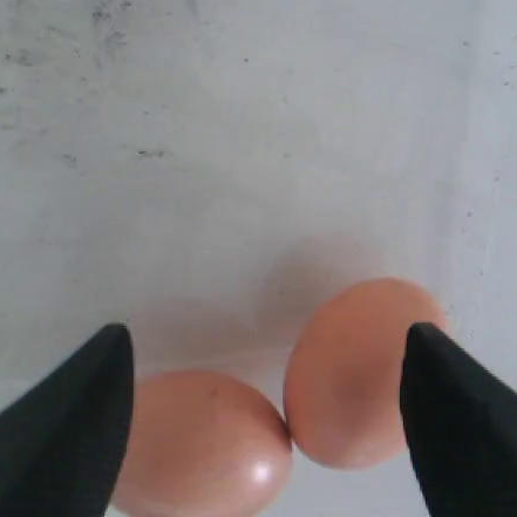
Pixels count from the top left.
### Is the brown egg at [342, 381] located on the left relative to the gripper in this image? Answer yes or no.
No

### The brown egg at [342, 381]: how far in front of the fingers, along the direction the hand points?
Approximately 0.5 in

